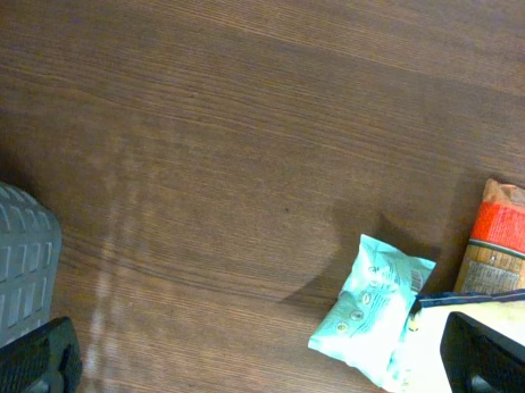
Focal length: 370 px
TCP proximity winner the teal packet vs the pasta package at pixel x=523, y=220: The teal packet
